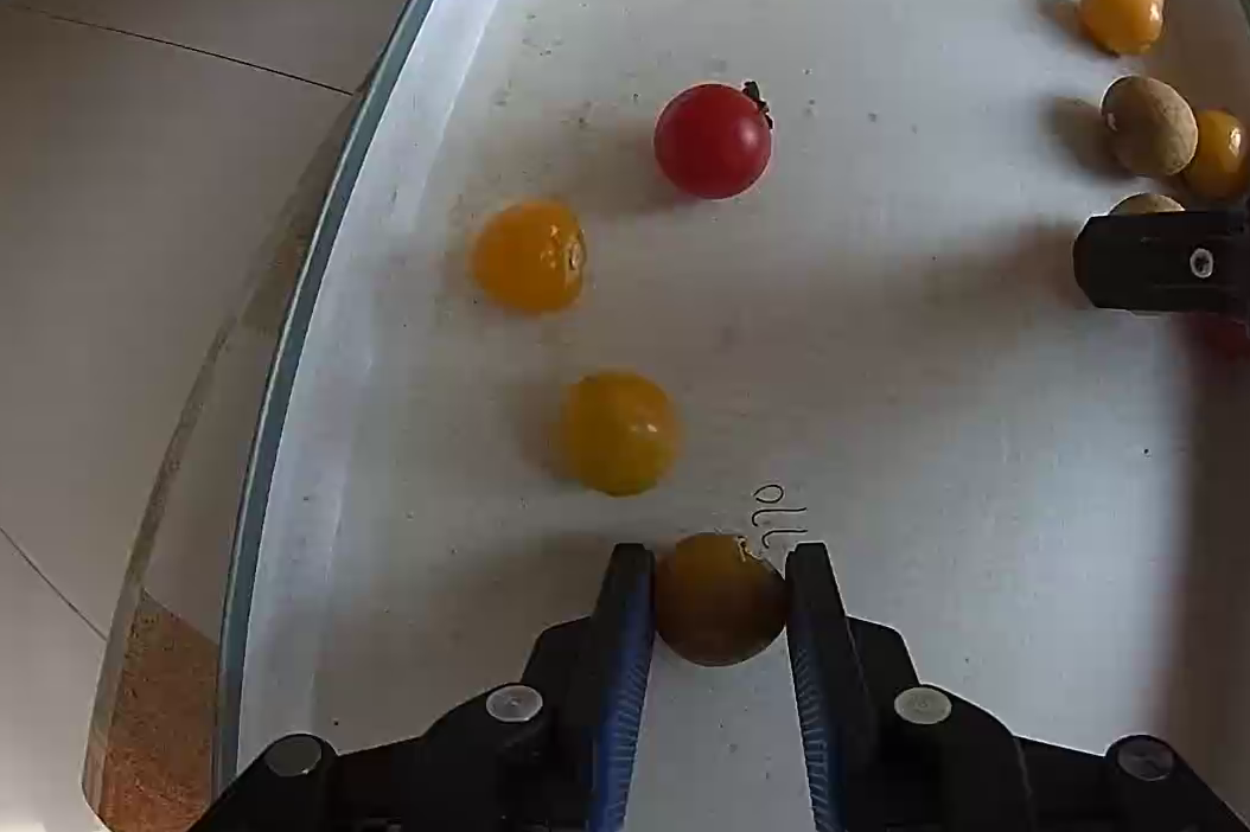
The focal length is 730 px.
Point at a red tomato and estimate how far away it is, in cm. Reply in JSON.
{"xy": [710, 133], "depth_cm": 13.1}
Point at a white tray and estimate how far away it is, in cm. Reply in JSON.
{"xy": [1099, 523], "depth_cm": 13.9}
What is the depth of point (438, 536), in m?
0.128
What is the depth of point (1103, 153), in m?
0.164
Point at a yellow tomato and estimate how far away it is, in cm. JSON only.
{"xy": [618, 421], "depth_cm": 11.8}
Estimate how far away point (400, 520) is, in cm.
12.9
